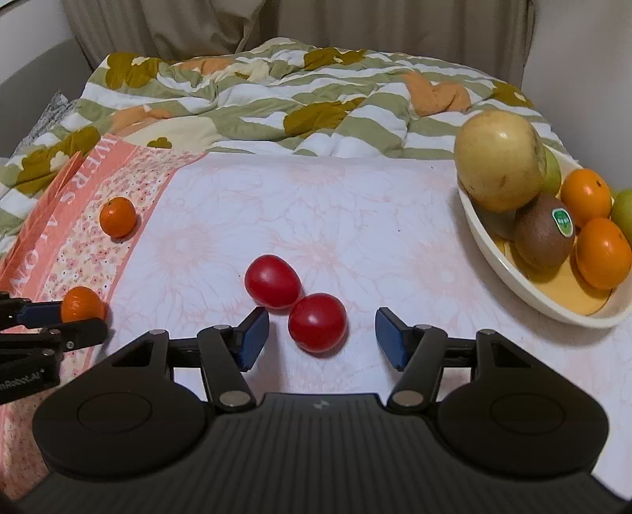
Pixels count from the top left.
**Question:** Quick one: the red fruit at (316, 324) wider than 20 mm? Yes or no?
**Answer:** Yes.

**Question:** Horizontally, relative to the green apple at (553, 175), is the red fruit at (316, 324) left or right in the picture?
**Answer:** Left.

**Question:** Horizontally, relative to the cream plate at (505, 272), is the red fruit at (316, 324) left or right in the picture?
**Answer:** Left.

